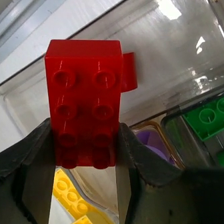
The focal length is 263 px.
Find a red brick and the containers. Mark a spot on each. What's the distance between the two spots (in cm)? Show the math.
Red brick: at (83, 94), depth ≈ 11.7 cm
Containers: at (203, 14), depth ≈ 20.5 cm
Offset in the image plane ≈ 11.0 cm
Depth offset = 20.5 - 11.7 = 8.8 cm
Total distance = √(offset in the image plane² + depth offset²) = √(11.0² + 8.8²) = 14.1 cm
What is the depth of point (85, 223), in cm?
25.2
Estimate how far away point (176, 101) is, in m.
0.179
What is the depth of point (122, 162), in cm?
9.8
